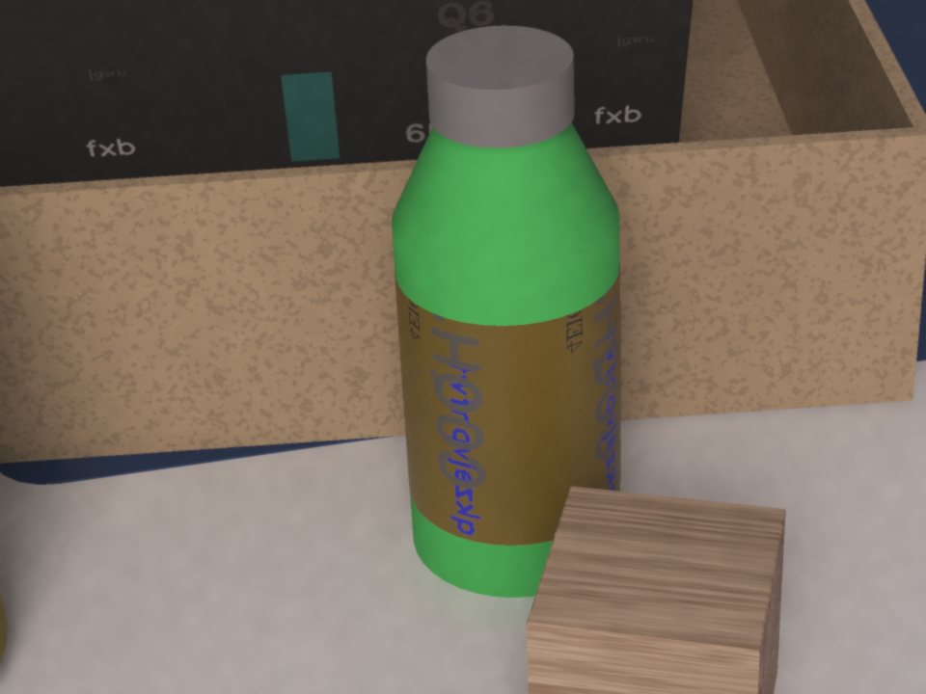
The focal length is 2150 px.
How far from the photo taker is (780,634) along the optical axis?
46.9 centimetres

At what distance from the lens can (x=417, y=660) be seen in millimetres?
467

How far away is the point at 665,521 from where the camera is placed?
0.433 meters

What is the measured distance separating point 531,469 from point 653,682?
0.070 m

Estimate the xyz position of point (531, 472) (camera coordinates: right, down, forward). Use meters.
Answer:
(0.015, 0.027, 0.465)

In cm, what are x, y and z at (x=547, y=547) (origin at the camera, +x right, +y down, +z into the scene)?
(1.9, 4.4, 47.7)

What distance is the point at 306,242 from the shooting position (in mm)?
505

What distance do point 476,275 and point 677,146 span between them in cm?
8.4

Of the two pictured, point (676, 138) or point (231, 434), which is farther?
point (676, 138)

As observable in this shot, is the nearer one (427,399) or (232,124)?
(427,399)

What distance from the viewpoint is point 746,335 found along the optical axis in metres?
0.527

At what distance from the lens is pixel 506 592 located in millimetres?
483

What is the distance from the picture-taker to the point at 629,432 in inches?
21.07

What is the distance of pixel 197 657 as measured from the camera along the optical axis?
0.471m

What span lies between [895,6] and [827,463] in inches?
10.53

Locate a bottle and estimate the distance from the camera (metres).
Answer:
(504,311), 0.442 metres

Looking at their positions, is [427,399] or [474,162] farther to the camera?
[427,399]

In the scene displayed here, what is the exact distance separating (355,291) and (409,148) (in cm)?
11.3
